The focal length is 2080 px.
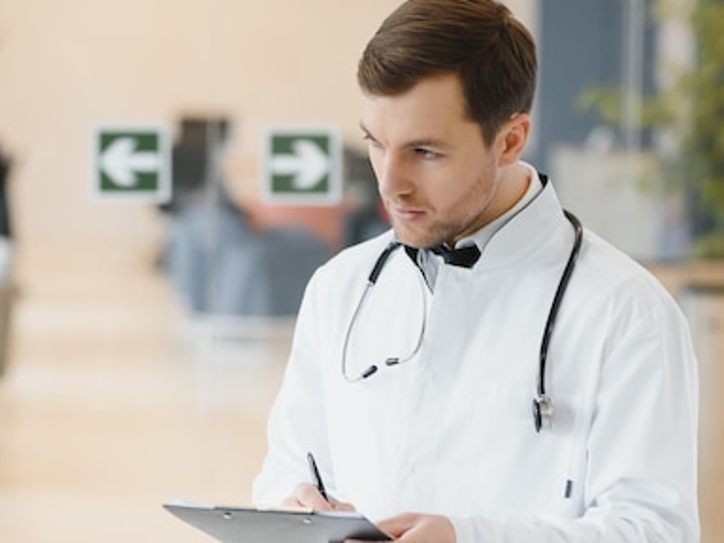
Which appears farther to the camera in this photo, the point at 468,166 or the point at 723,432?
the point at 723,432

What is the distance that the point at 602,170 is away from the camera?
21.8ft

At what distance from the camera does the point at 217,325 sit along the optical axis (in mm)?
6323

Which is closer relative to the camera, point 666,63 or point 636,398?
point 636,398

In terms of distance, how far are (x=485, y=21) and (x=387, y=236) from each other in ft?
1.39

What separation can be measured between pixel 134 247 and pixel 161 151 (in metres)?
0.29

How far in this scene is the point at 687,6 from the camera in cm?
685

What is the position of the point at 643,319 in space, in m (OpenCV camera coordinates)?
(0.30, 0.05, 2.23)

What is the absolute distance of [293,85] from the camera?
6189 millimetres

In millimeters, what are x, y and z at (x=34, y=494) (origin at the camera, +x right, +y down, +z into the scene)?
(-992, 677, 6298)

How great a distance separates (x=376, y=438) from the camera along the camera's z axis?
2366mm

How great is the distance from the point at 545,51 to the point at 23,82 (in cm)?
160

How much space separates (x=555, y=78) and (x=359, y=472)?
4178 millimetres

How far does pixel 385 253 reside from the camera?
8.07 feet

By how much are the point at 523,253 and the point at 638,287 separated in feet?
0.46

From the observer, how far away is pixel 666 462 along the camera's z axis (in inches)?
86.7

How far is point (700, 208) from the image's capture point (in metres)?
7.37

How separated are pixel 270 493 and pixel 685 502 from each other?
0.50 m

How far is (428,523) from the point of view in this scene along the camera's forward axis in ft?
6.90

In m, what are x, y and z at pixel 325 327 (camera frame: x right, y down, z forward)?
(-0.04, 0.07, 2.47)

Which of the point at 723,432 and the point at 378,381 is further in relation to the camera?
the point at 723,432
